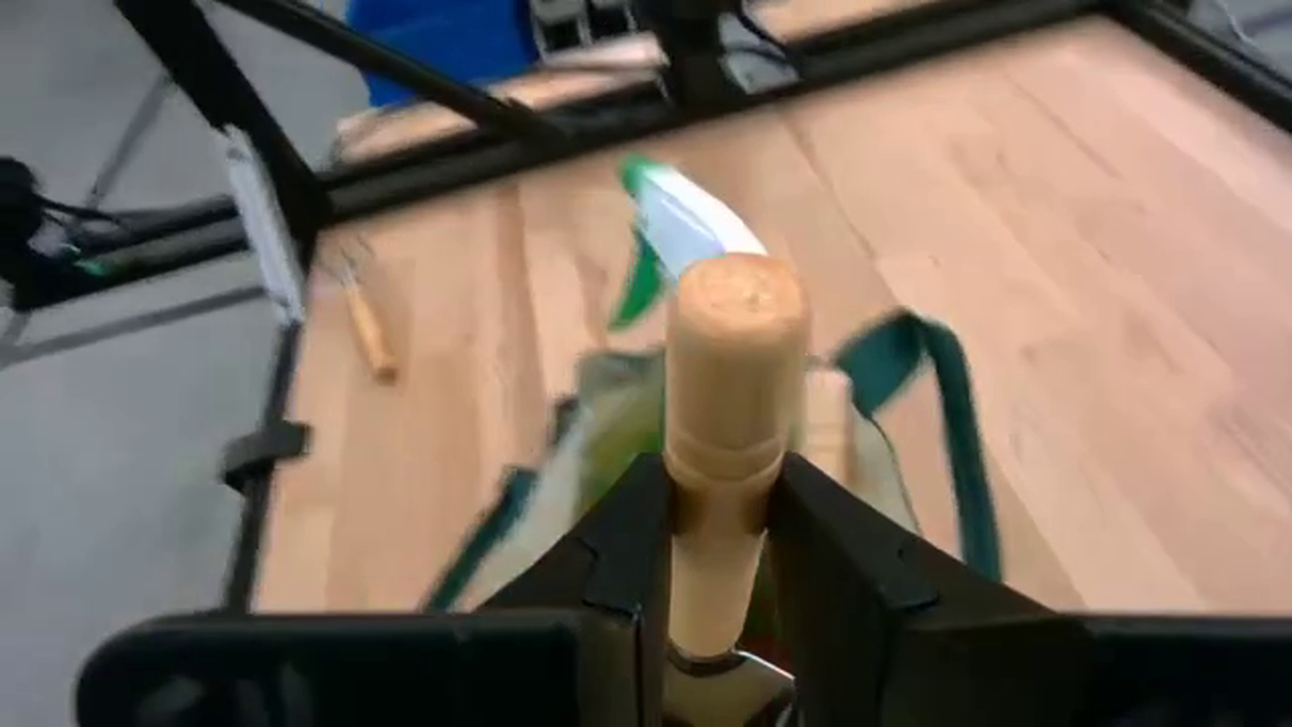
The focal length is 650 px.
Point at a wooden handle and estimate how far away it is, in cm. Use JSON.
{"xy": [737, 305], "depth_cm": 7.7}
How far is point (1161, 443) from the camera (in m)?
0.334
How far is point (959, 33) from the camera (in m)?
0.579
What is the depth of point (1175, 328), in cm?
37.3
